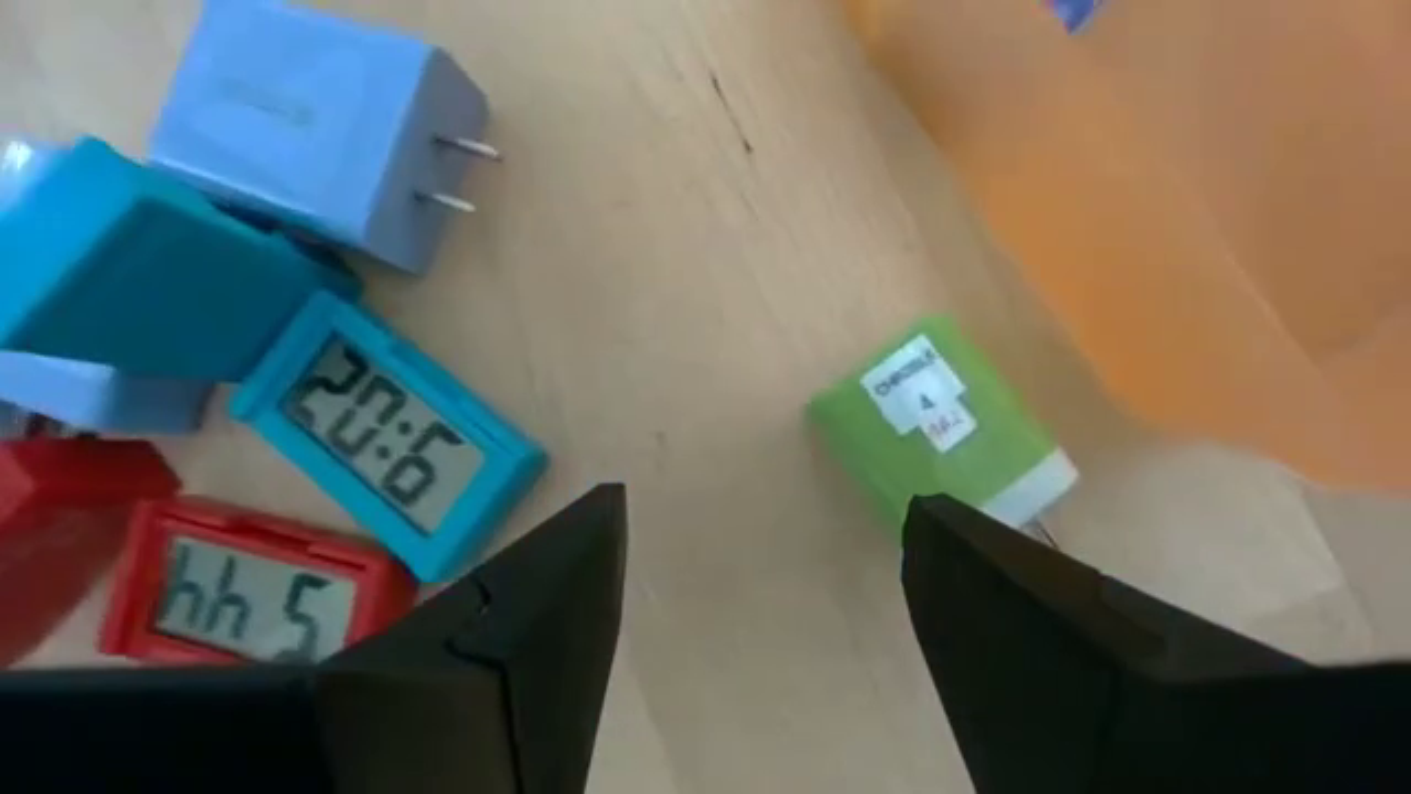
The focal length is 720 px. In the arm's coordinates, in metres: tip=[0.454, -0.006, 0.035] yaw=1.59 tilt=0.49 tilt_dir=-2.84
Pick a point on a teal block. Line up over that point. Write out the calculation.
Teal block: pixel (133, 274)
Going straight down, the gripper lands at: (782, 500)
Error right in the image ≈ -0.106 m
Error up in the image ≈ 0.039 m
Image right, in the arm's axes = (cos(yaw), sin(yaw)) = (cos(1.59), sin(1.59)) = (-0.019, 1.000)
Image up, in the arm's axes = (-sin(yaw), cos(yaw)) = (-1.000, -0.019)
Move = error right × image right + error up × image up = -0.106 × (-0.019, 1.000) + 0.039 × (-1.000, -0.019) = (-0.037, -0.107) m
Goal = tip + move = (0.454, -0.006) + (-0.037, -0.107) = (0.417, -0.113) m
Length of the move = √((-0.037)² + (-0.107)²) = 0.113 m
Lined up to begin with (within 0.02 m)? 0.113 ≥ 0.02, so no
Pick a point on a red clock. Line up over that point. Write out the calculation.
Red clock: pixel (254, 583)
Going straight down, the gripper lands at: (782, 500)
Error right in the image ≈ -0.110 m
Error up in the image ≈ -0.018 m
Image right, in the arm's axes = (cos(yaw), sin(yaw)) = (cos(1.59), sin(1.59)) = (-0.019, 1.000)
Image up, in the arm's axes = (-sin(yaw), cos(yaw)) = (-1.000, -0.019)
Move = error right × image right + error up × image up = -0.110 × (-0.019, 1.000) + (-0.018) × (-1.000, -0.019) = (0.020, -0.110) m
Goal = tip + move = (0.454, -0.006) + (0.020, -0.110) = (0.474, -0.116) m
Length of the move = √(0.020² + (-0.110)²) = 0.112 m
Lined up to begin with (within 0.02 m)? 0.112 ≥ 0.02, so no
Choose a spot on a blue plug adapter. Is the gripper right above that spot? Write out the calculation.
Blue plug adapter: pixel (320, 120)
Going straight down, the gripper lands at: (782, 500)
Error right in the image ≈ -0.091 m
Error up in the image ≈ 0.076 m
Image right, in the arm's axes = (cos(yaw), sin(yaw)) = (cos(1.59), sin(1.59)) = (-0.019, 1.000)
Image up, in the arm's axes = (-sin(yaw), cos(yaw)) = (-1.000, -0.019)
Move = error right × image right + error up × image up = -0.091 × (-0.019, 1.000) + 0.076 × (-1.000, -0.019) = (-0.074, -0.092) m
Goal = tip + move = (0.454, -0.006) + (-0.074, -0.092) = (0.380, -0.098) m
Length of the move = √((-0.074)² + (-0.092)²) = 0.118 m
Lined up (within 0.02 m)? 0.118 ≥ 0.02, so no
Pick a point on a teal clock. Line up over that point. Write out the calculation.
Teal clock: pixel (386, 455)
Going straight down, the gripper lands at: (782, 500)
Error right in the image ≈ -0.081 m
Error up in the image ≈ 0.010 m
Image right, in the arm's axes = (cos(yaw), sin(yaw)) = (cos(1.59), sin(1.59)) = (-0.019, 1.000)
Image up, in the arm's axes = (-sin(yaw), cos(yaw)) = (-1.000, -0.019)
Move = error right × image right + error up × image up = -0.081 × (-0.019, 1.000) + 0.010 × (-1.000, -0.019) = (-0.008, -0.081) m
Goal = tip + move = (0.454, -0.006) + (-0.008, -0.081) = (0.446, -0.087) m
Length of the move = √((-0.008)² + (-0.081)²) = 0.081 m
Lined up to begin with (within 0.02 m)? 0.081 ≥ 0.02, so no
